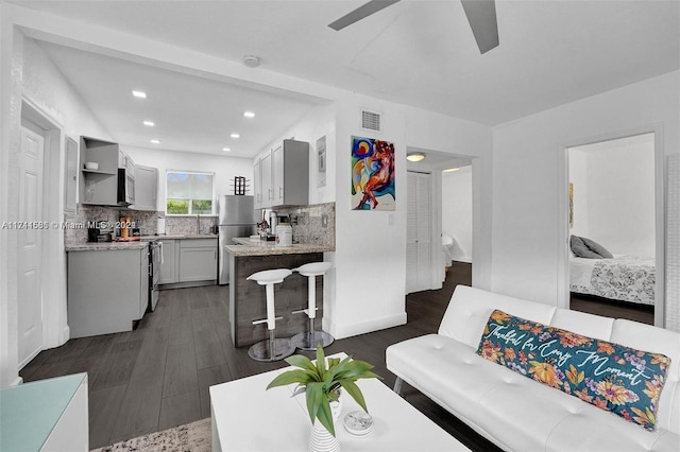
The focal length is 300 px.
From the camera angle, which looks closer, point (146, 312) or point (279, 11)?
point (279, 11)

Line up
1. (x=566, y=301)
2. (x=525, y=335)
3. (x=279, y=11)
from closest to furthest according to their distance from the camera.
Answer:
1. (x=525, y=335)
2. (x=279, y=11)
3. (x=566, y=301)

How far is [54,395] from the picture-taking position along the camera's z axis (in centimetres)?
135

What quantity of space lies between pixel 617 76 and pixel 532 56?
3.78ft

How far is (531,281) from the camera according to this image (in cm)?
400

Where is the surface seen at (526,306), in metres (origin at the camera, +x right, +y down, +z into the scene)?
(1.20, 0.52, 1.92)

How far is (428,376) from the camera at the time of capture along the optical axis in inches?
65.6

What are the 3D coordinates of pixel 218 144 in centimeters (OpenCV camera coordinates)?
(-226, -151, 551)

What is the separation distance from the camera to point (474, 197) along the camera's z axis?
4434 mm

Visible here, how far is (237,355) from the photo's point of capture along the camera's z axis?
2.72 m

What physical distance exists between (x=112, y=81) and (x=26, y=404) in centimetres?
302

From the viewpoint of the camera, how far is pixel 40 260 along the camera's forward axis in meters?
2.73

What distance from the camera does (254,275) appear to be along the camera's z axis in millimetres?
2625

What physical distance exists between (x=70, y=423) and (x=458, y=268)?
312 inches

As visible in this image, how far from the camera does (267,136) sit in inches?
196

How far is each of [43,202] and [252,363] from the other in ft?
8.04

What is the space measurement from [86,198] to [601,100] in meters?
6.09

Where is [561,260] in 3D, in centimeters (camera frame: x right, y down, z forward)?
(277, 43, 370)

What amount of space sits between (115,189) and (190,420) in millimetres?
3146

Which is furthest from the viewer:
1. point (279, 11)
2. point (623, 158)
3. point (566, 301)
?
point (623, 158)

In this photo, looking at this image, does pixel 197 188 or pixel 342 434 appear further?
pixel 197 188

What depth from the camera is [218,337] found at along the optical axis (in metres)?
3.14

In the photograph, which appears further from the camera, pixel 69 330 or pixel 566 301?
pixel 566 301
